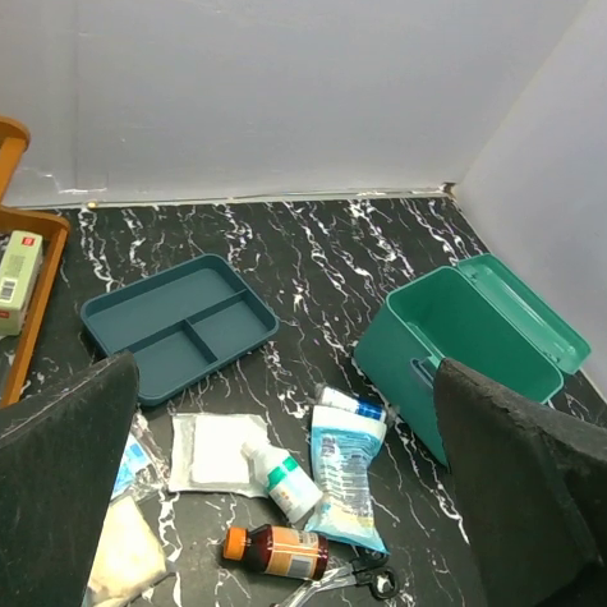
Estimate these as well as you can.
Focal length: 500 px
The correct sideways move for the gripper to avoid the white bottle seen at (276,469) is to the right.
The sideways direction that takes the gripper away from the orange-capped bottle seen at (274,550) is right.
